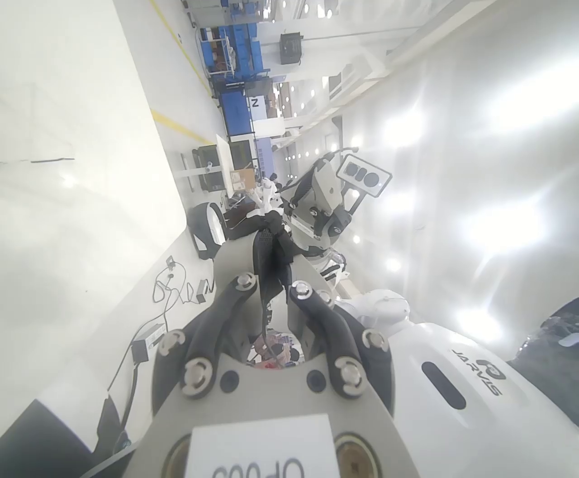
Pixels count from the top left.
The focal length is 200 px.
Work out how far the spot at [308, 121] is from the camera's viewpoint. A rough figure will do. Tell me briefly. The depth of the spot at [308, 121] is 682 centimetres.
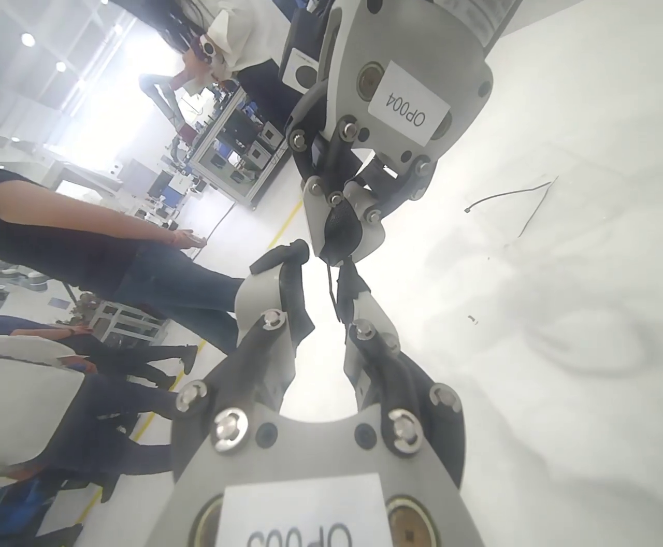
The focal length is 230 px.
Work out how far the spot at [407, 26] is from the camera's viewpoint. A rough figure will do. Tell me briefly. The depth of the spot at [407, 26] is 8 centimetres.
